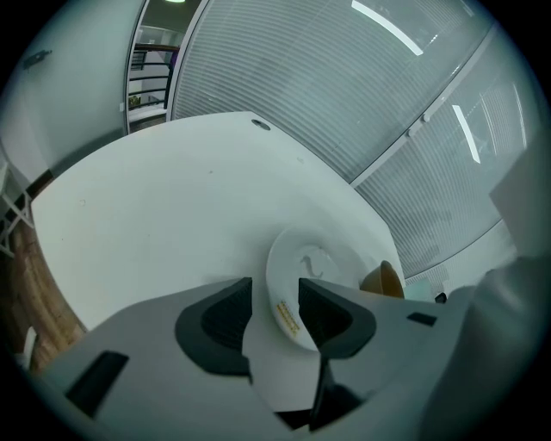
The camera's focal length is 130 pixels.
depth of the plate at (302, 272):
6.0 inches.
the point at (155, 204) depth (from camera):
4.2 inches.
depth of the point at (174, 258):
3.7 inches.
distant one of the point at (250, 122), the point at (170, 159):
The point at (250, 122).
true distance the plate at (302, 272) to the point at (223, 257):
3.8 inches.
